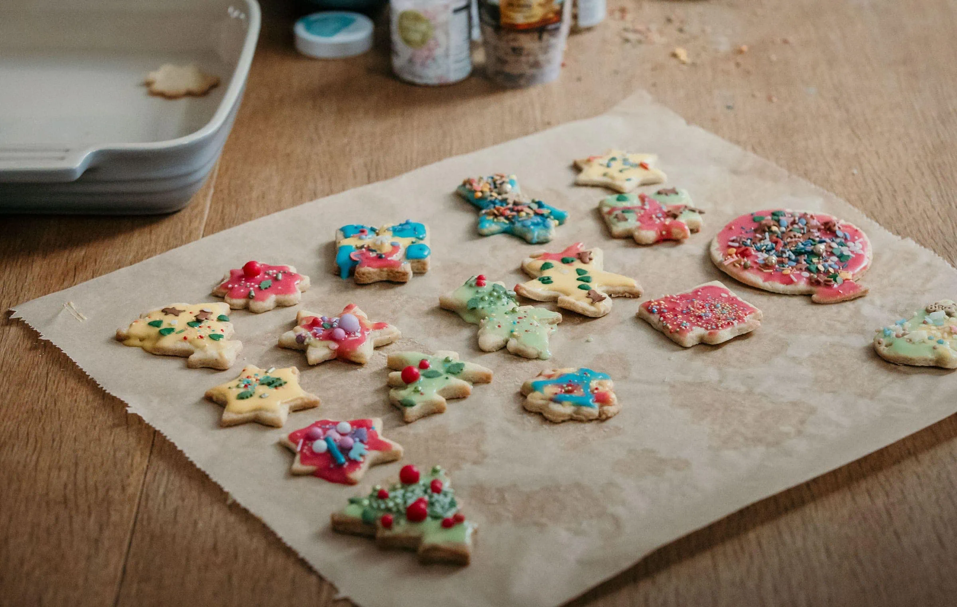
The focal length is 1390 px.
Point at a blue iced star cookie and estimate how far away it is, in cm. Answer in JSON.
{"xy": [510, 209], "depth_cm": 70.7}
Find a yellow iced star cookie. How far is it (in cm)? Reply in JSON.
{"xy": [575, 281], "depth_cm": 65.7}
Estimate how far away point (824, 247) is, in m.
0.672
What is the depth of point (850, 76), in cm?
84.3
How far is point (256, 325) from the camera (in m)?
0.642
